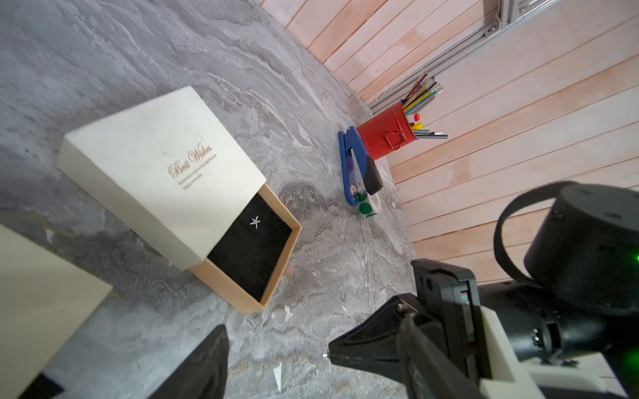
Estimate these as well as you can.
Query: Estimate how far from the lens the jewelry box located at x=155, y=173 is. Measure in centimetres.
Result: About 13.6 centimetres
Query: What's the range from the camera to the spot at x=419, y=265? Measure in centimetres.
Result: About 18.3 centimetres
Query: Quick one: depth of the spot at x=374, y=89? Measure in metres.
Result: About 0.719 metres
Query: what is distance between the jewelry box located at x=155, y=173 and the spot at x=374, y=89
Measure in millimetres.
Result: About 730 millimetres
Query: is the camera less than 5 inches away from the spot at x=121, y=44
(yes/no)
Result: No
